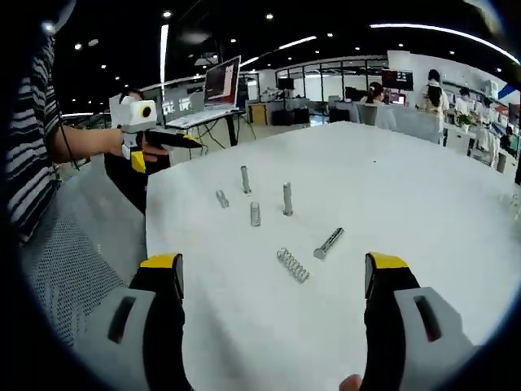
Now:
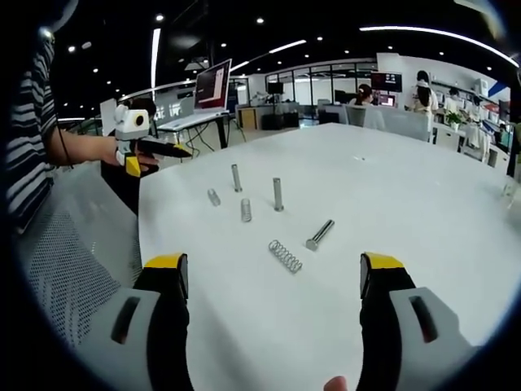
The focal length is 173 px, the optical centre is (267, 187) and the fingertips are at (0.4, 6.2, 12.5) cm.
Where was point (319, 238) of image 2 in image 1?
[328, 246]
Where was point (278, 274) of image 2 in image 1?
[285, 283]
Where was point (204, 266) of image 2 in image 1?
[210, 271]
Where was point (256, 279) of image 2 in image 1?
[264, 286]
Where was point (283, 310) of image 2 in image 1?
[291, 319]
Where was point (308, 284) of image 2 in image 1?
[315, 295]
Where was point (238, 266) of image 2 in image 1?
[245, 271]
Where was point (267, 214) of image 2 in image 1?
[276, 219]
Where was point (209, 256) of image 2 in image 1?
[216, 261]
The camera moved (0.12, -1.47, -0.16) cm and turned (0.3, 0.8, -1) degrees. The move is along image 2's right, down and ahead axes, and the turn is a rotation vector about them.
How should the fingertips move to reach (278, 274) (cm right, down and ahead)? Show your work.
Match in image 1: (285, 283)
Lens distortion: too large to triangulate
Depth ≈ 19.1 cm
Right of the camera ≈ 1.3 cm
Down from the camera ≈ 10.5 cm
Offset = (right, down, depth) - fingertips = (1.3, 10.5, 19.1) - (0.4, 6.2, 12.5) = (0.9, 4.3, 6.6) cm
Between the fingers? no
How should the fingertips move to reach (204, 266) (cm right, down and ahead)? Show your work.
Match in image 1: (210, 271)
Lens distortion: too large to triangulate
Depth ≈ 20.4 cm
Right of the camera ≈ -8.4 cm
Down from the camera ≈ 10.7 cm
Offset = (right, down, depth) - fingertips = (-8.4, 10.7, 20.4) - (0.4, 6.2, 12.5) = (-8.8, 4.5, 7.9) cm
Between the fingers? no
